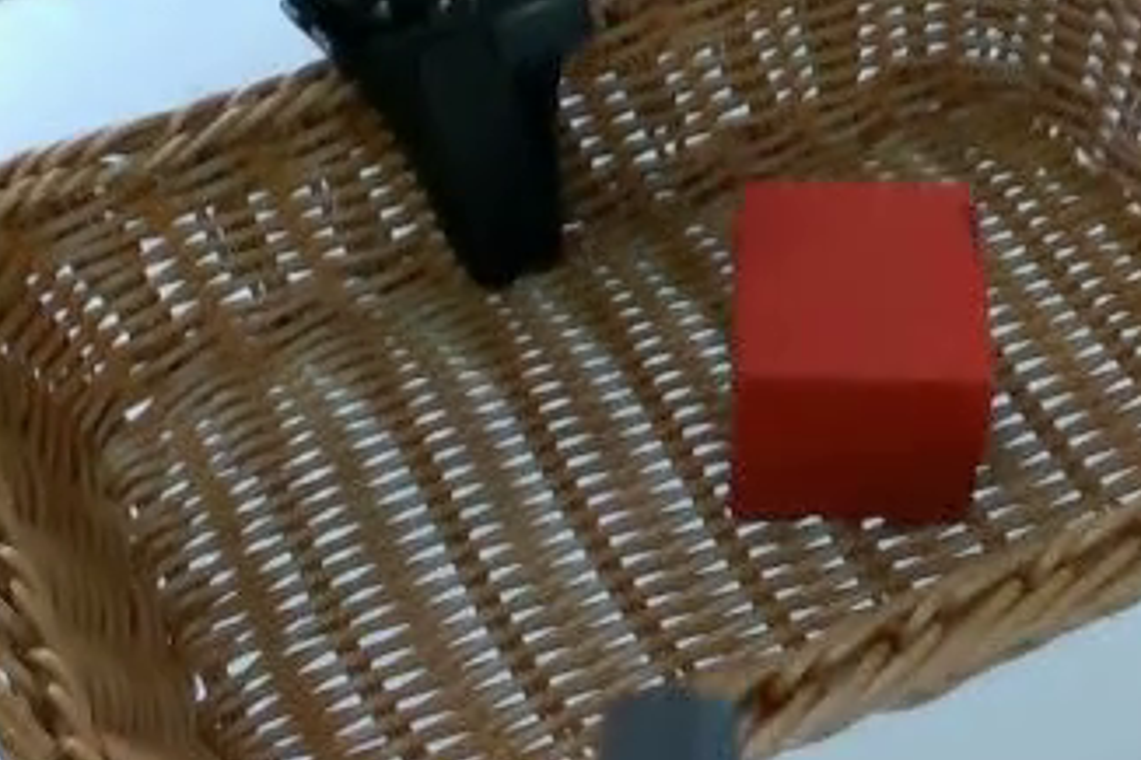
Which half of the photo would you search to find the red block at 862,327, left or right?
(A) right (B) left
Answer:
(A)
If you cut the photo in half but wanted to keep the red block at 862,327, which half would you keep, left or right?
(A) left (B) right
Answer:
(B)
